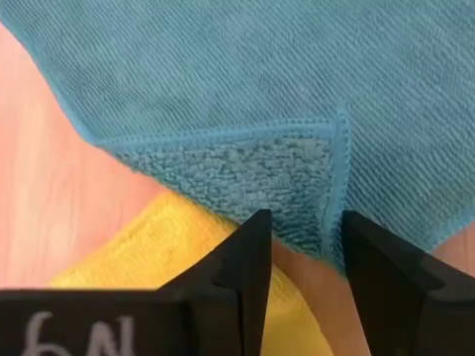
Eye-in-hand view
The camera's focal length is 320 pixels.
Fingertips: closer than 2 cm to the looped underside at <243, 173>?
No
